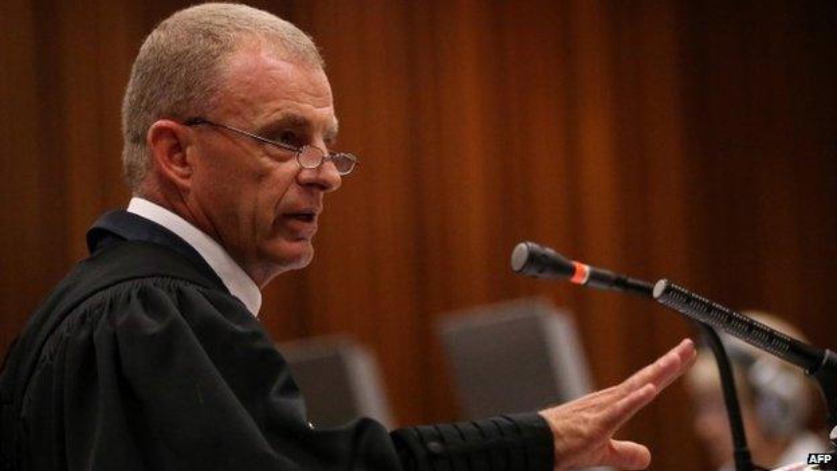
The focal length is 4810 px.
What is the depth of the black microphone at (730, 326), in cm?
418.9
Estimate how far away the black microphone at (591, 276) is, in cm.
421.4
